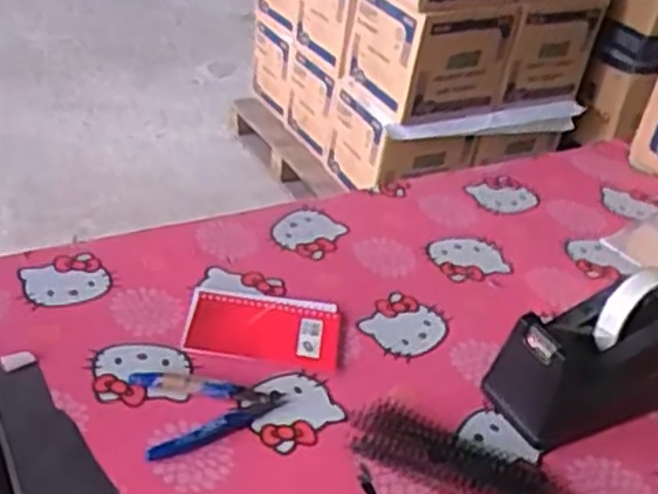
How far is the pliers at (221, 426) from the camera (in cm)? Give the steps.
Edges: (129, 377), (283, 403)
True size across the view: about 12.1 cm
Size in the image = sqrt((283 - 129)^2 + (403 - 377)^2) = 156 px
Focal length: about 850 px
Distance = focal length * true size / size in the image = 850 * 12.1 / 156 = 65.9 cm
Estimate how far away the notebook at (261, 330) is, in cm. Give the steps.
Edges: (186, 319), (341, 338)
True size across the view: about 13.6 cm
Size in the image = sqrt((341 - 186)^2 + (338 - 319)^2) = 156 px
Distance = focal length * true size / size in the image = 850 * 13.6 / 156 = 74.1 cm
